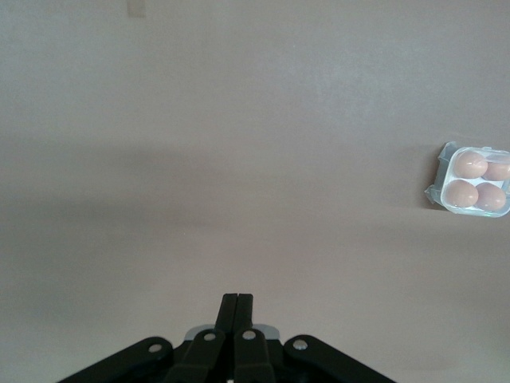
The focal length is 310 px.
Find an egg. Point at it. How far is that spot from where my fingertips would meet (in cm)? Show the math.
Where the fingertips would meet: pixel (238, 311), depth ≈ 16.4 cm
Egg: pixel (470, 165), depth ≈ 44.7 cm
Ahead = object depth - fingertip depth = 44.7 - 16.4 = 28.3 cm
Right of the fingertips ≈ 32.2 cm
Down from the fingertips ≈ -10.5 cm
Straight-line distance = sqrt(ahead^2 + right^2 + down^2) = sqrt(28.3^2 + 32.2^2 + (-10.5)^2) = 44.1 cm
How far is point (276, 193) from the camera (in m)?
0.493
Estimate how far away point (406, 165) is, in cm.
49.5
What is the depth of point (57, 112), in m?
0.436
